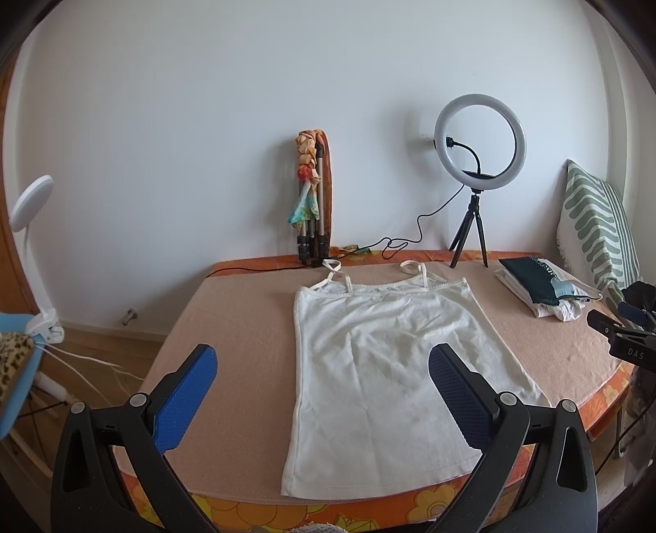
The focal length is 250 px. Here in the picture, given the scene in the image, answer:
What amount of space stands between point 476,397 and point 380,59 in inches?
27.59

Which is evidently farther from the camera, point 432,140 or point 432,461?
point 432,140

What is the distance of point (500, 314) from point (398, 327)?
0.239 metres

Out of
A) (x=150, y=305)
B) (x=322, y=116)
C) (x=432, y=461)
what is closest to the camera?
(x=432, y=461)

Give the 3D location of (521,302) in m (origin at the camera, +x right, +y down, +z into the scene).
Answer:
(0.465, 0.072, 0.451)

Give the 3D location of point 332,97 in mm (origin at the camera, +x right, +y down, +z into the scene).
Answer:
(24, -424, 506)

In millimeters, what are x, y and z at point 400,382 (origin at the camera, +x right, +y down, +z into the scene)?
(106, 151, 306)

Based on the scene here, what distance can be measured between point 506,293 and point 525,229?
1.374 feet

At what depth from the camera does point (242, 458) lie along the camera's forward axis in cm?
21.8

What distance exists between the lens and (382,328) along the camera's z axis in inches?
16.18

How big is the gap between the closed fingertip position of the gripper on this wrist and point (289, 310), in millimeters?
353

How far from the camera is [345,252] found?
0.654 metres

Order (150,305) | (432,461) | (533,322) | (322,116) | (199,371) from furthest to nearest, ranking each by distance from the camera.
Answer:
(150,305) > (322,116) > (533,322) > (432,461) > (199,371)

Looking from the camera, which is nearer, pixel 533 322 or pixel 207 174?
pixel 533 322

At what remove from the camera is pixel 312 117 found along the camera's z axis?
531 mm

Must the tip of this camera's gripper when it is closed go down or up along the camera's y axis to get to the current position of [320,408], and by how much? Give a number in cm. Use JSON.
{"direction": "down", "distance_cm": 13.3}

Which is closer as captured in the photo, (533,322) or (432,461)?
(432,461)

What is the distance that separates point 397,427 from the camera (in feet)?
0.809

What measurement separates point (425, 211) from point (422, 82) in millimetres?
371

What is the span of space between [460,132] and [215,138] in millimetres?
655

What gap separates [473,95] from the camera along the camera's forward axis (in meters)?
0.394

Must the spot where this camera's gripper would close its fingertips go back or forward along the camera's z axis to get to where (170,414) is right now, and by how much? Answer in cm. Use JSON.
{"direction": "back", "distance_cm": 6.7}

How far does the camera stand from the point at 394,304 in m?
0.462

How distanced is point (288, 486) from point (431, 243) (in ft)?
2.319

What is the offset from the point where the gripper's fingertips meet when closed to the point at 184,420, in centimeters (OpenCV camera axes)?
(-5.1, 2.1, -6.0)

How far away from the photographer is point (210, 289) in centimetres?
55.1

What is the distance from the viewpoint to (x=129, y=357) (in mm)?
739
